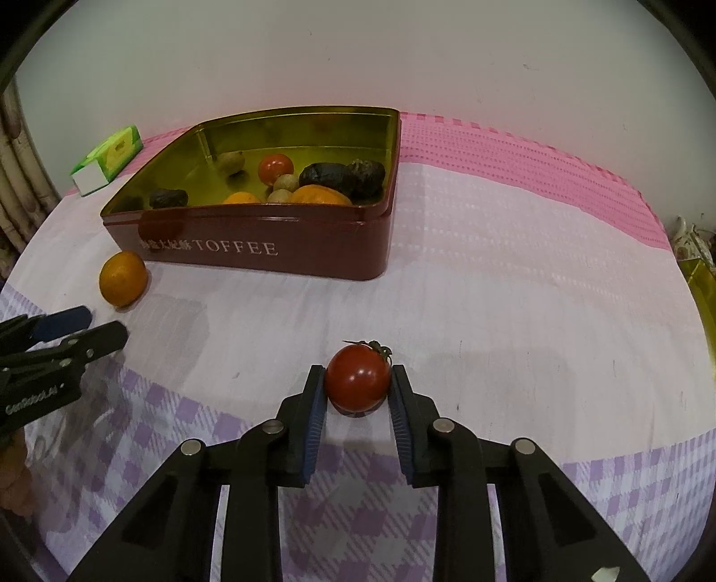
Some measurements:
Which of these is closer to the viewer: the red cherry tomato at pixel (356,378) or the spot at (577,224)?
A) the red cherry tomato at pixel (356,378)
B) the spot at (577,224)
A
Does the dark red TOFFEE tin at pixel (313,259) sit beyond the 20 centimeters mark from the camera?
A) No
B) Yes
A
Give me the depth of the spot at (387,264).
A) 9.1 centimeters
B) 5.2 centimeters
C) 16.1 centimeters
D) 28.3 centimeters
C
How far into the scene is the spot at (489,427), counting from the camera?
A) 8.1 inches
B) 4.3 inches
B
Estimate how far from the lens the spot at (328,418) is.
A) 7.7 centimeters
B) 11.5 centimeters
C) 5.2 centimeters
B
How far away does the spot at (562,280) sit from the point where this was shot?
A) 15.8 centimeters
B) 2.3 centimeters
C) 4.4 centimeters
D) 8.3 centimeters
A
